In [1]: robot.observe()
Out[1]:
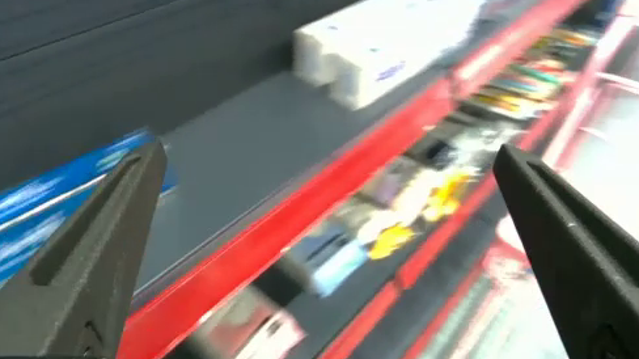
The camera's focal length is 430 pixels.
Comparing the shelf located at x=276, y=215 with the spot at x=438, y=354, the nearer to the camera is the shelf located at x=276, y=215.
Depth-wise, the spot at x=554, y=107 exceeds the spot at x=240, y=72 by 67.2 cm.
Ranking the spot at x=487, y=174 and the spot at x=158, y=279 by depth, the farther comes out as the spot at x=487, y=174.
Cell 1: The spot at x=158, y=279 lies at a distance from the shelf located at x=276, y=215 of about 10.1 cm.
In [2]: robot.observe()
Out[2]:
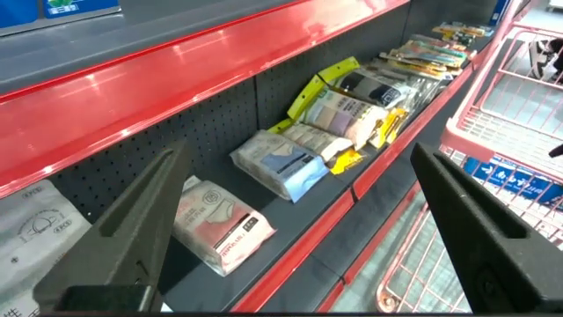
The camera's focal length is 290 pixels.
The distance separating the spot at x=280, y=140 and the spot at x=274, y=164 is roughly 8.7 cm.
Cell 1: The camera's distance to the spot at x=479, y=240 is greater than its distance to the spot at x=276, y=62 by 82.1 cm.
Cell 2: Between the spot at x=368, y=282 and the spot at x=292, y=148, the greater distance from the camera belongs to the spot at x=368, y=282.
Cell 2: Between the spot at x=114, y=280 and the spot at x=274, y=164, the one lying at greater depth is the spot at x=274, y=164.
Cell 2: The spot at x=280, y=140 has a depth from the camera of 68.8 cm.
